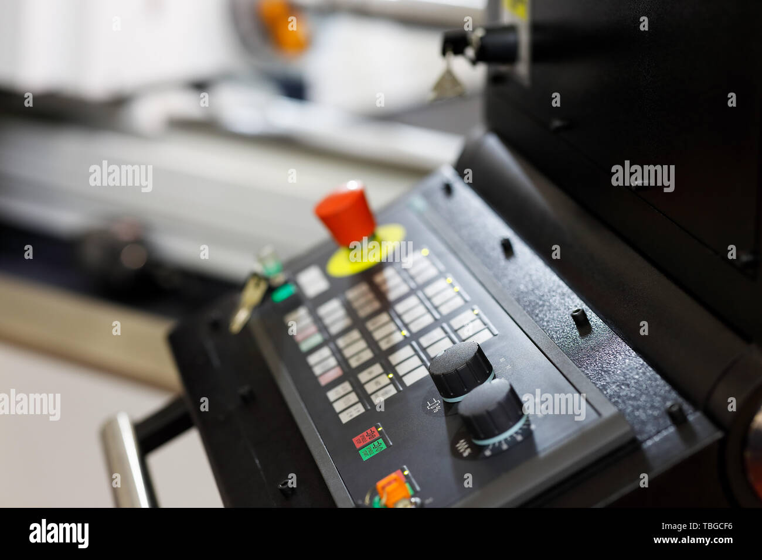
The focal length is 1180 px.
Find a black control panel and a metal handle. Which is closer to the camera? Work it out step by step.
Black control panel: at (399, 394), depth ≈ 74.7 cm
Metal handle: at (126, 464), depth ≈ 89.7 cm
Compare the depths: 74.7 < 89.7
Closer: black control panel
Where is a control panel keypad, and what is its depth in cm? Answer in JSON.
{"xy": [385, 332], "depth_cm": 79.2}
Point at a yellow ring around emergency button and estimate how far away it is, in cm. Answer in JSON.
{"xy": [376, 256], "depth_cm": 86.1}
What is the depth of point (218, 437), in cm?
82.0
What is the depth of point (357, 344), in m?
0.798
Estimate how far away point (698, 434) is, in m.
0.662
